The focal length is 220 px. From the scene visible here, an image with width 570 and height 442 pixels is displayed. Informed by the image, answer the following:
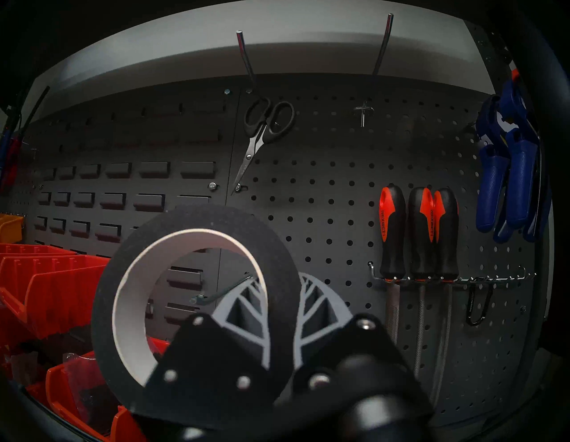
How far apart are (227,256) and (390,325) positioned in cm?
21.2

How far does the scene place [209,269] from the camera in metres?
0.282

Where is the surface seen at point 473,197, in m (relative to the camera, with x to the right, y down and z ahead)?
(0.257, -0.028, 0.252)

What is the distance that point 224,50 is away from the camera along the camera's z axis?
465 mm

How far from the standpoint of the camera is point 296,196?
282 mm

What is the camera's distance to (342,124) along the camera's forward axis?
288 millimetres

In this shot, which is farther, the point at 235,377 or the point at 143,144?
the point at 143,144

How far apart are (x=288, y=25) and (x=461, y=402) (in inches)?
31.09

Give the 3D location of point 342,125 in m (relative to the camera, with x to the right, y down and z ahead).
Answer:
(0.084, -0.128, 0.288)

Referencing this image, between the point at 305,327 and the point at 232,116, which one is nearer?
the point at 305,327

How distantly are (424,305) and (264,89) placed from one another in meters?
0.365

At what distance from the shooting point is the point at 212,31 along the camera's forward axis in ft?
1.572

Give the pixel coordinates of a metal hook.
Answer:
(216, 291)

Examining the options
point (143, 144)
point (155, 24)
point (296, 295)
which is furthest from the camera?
point (155, 24)

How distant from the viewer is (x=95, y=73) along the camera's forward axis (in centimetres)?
52.3

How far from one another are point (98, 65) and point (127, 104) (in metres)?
0.453

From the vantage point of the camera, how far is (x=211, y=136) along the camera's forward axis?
1.012 feet

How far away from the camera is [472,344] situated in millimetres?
226

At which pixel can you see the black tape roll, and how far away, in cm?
(197,222), 11.4 cm
